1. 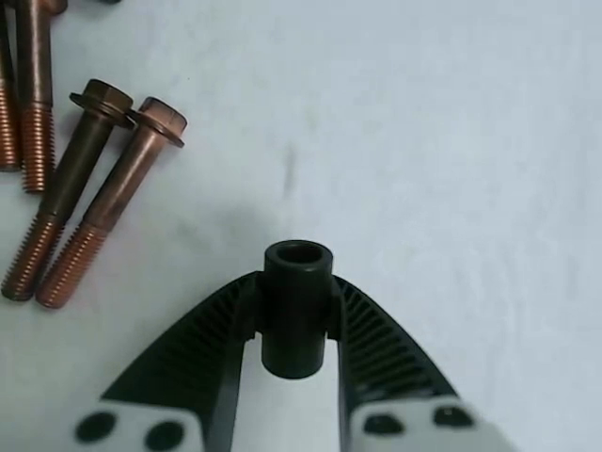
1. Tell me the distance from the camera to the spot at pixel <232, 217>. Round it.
Roughly 15 centimetres.
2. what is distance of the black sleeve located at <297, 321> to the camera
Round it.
Roughly 12 centimetres.
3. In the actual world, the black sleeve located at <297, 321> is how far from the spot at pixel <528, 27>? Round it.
Roughly 15 centimetres.
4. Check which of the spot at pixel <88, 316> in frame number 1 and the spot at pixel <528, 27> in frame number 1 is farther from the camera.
The spot at pixel <528, 27> in frame number 1.
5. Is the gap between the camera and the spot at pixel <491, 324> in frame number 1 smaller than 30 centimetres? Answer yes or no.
Yes.
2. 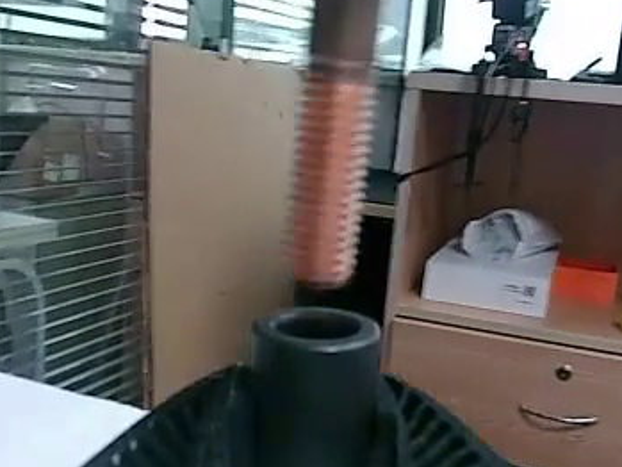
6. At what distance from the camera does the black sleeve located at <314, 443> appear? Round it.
Roughly 13 centimetres.
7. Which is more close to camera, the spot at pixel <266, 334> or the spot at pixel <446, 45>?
The spot at pixel <266, 334>.
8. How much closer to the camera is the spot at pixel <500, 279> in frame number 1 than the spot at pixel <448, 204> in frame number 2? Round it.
153 centimetres.
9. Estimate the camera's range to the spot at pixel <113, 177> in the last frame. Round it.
Roughly 133 centimetres.
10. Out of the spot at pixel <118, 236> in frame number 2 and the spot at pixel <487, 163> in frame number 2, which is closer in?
The spot at pixel <118, 236> in frame number 2.
